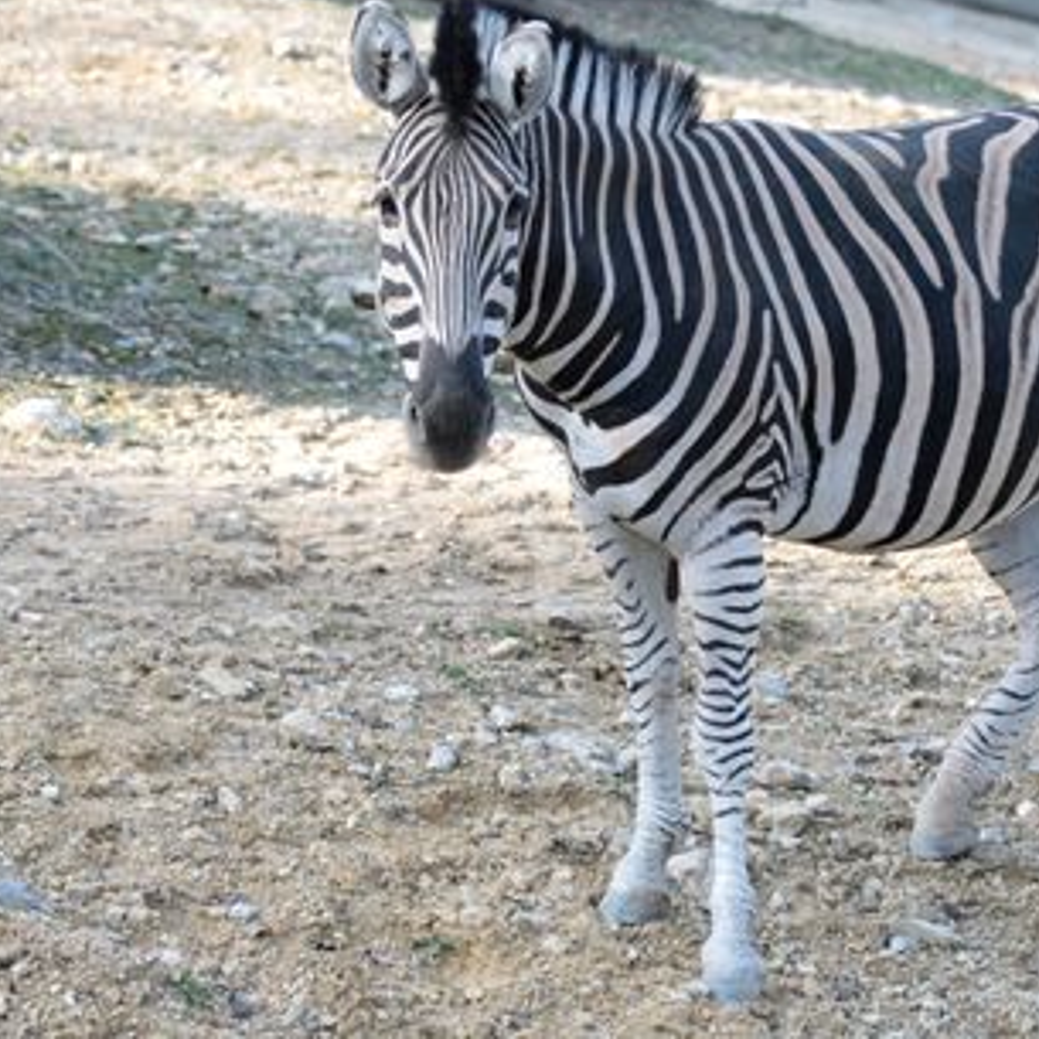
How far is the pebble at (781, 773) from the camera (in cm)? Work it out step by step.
Edge pixels: (753, 775), (816, 777)
Actual size ~ 14.2 cm
Size in the image = sqrt((816 - 753)**2 + (777 - 775)**2) = 63 px
Focal length ~ 5470 px
Distance = focal length * actual size / size in the image = 5470 * 14.2 / 63 = 1232.9 cm
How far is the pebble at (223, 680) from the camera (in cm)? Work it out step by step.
Edge pixels: (199, 668), (249, 696)
Actual size ~ 12.5 cm
Size in the image = sqrt((249 - 199)**2 + (696 - 668)**2) = 57 px
Distance = focal length * actual size / size in the image = 5470 * 12.5 / 57 = 1199.6 cm
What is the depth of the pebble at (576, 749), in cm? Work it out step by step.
Edge pixels: (538, 735), (627, 762)
Actual size ~ 20.5 cm
Size in the image = sqrt((627 - 538)**2 + (762 - 735)**2) = 93 px
Distance = focal length * actual size / size in the image = 5470 * 20.5 / 93 = 1205.8 cm
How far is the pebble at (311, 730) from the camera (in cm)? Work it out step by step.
Edge pixels: (280, 718), (337, 746)
Actual size ~ 13.7 cm
Size in the image = sqrt((337 - 280)**2 + (746 - 718)**2) = 64 px
Distance = focal length * actual size / size in the image = 5470 * 13.7 / 64 = 1170.9 cm
